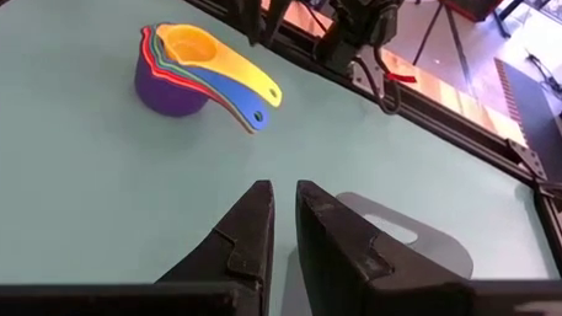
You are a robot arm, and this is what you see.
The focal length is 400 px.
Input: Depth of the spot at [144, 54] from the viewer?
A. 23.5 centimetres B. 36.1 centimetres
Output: B.
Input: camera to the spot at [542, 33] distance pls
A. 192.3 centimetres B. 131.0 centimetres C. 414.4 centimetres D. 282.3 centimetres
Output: C.
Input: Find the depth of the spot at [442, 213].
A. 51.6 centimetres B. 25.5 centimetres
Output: A.
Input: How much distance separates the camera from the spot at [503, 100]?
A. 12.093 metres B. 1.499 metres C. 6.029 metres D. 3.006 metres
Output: D.
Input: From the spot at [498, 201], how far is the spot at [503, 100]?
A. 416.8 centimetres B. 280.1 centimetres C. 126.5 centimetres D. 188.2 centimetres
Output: B.
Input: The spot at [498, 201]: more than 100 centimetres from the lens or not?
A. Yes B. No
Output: B.
